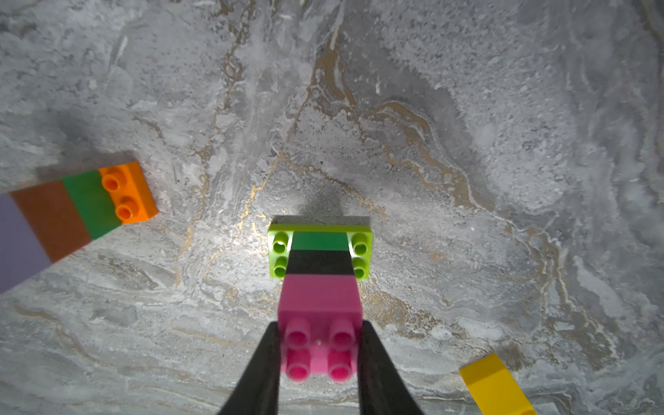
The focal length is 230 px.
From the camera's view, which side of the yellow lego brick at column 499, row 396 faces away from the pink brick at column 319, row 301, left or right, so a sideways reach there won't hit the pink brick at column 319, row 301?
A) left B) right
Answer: B)
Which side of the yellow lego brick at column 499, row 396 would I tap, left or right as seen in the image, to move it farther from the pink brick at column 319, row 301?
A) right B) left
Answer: B)
